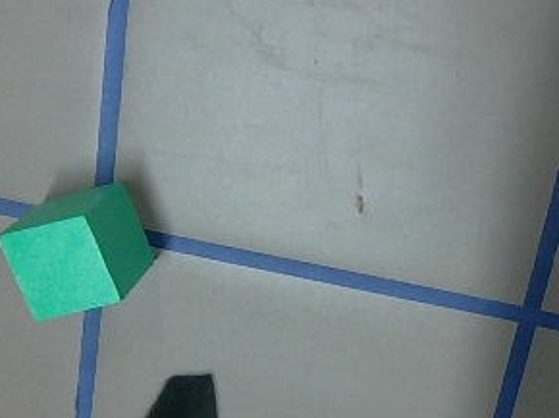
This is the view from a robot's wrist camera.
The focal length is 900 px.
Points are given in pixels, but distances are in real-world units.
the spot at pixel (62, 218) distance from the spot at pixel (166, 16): 4.4 inches
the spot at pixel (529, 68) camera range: 17.0 inches
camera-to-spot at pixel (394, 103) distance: 17.9 inches
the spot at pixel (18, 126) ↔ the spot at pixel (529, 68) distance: 10.7 inches
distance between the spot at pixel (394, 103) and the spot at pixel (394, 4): 2.0 inches
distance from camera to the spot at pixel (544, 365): 19.3 inches
